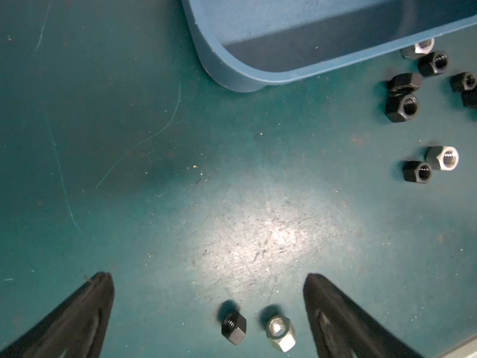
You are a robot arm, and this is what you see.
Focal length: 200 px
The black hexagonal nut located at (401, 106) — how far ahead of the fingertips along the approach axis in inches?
5.4 in
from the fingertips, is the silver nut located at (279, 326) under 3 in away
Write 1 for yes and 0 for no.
0
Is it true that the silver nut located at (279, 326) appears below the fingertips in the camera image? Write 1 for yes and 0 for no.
1
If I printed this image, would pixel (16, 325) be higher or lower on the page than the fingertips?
lower
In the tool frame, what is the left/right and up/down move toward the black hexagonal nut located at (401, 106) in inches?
right 7.3 in; up 2.0 in
